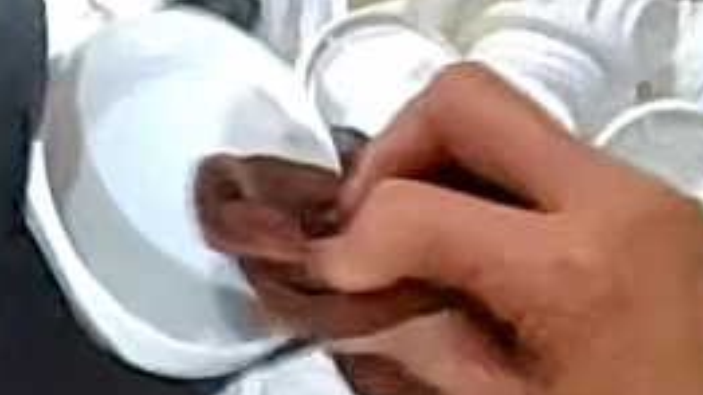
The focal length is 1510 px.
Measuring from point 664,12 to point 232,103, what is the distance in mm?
349

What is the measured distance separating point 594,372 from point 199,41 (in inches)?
5.53

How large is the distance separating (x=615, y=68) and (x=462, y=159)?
346mm

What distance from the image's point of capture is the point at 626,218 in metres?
0.329

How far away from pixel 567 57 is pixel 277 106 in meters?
0.293

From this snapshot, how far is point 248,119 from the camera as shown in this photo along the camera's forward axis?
39.8 cm

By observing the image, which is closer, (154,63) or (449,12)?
(154,63)

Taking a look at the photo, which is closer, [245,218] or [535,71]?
[245,218]

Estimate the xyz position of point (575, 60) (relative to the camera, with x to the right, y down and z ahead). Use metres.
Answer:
(0.097, -0.059, 0.670)

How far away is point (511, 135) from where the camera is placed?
34.2cm

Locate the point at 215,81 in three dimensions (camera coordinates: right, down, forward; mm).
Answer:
(-35, -30, 395)

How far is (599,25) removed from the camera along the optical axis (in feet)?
2.218

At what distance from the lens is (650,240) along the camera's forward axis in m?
0.327

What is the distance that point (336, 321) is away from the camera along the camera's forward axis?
14.03 inches

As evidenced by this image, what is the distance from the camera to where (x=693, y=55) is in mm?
720

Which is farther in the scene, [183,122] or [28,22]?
[183,122]

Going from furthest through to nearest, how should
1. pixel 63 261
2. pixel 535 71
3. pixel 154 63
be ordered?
pixel 535 71
pixel 154 63
pixel 63 261

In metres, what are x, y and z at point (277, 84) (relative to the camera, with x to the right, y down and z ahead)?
(-0.020, -0.030, 0.400)

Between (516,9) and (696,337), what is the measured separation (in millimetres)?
366

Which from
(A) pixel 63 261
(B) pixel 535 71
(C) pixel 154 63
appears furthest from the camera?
(B) pixel 535 71

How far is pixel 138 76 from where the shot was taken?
38.5cm

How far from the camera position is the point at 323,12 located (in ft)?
2.200

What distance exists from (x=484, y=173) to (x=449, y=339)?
0.132ft
